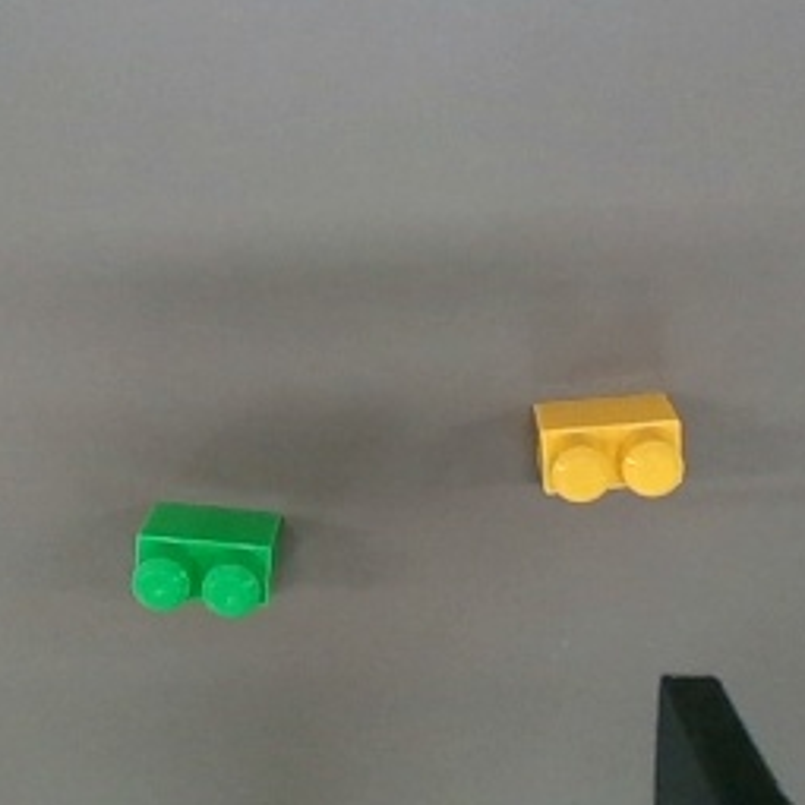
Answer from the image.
Measure the width of the green two-stud brick from the image. In mm, please. Digits only. 63
how long is the glossy yellow block
In mm, please. Digits only. 61
distance from camera to the green two-stud brick (mm)? Digits only. 558
Please report the distance between the lens and the glossy yellow block. In mm, please. Digits only. 542
